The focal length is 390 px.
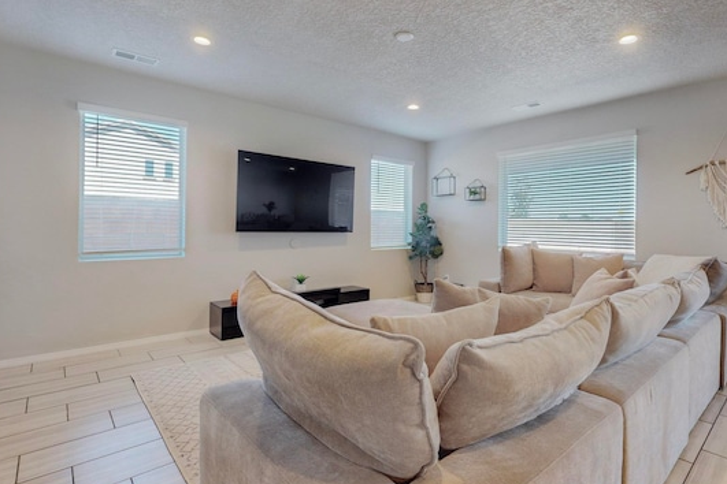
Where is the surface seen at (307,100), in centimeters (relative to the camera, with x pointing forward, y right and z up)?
(417, -60, 155)

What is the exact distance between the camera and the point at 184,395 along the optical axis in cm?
268

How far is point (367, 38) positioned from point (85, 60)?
248cm

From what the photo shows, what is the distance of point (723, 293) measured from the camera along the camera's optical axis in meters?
3.11

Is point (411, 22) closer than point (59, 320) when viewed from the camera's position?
Yes

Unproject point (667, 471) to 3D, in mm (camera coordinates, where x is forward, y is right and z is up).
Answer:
(1610, 1290, -969)

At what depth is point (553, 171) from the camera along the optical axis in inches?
178

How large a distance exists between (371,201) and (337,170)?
78 centimetres

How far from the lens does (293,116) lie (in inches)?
182

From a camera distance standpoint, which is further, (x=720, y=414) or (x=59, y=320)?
(x=59, y=320)

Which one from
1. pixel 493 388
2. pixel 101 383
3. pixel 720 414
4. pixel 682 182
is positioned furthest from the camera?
pixel 682 182

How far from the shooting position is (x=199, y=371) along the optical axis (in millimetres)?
3083

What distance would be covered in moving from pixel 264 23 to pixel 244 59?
652 millimetres

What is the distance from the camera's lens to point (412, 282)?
599 centimetres

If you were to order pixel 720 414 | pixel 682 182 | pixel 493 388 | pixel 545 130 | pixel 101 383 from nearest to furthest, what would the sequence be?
pixel 493 388 → pixel 720 414 → pixel 101 383 → pixel 682 182 → pixel 545 130

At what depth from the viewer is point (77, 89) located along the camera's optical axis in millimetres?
3363

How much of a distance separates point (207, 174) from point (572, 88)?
3.77 m

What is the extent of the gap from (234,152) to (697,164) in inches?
182

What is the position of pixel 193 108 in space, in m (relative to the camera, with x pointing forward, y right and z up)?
(3.94, -1.71, 1.36)

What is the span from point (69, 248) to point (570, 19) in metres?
4.26

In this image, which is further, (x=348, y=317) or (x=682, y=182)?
(x=682, y=182)

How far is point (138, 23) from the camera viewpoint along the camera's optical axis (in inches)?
105

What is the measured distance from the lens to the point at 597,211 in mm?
4178
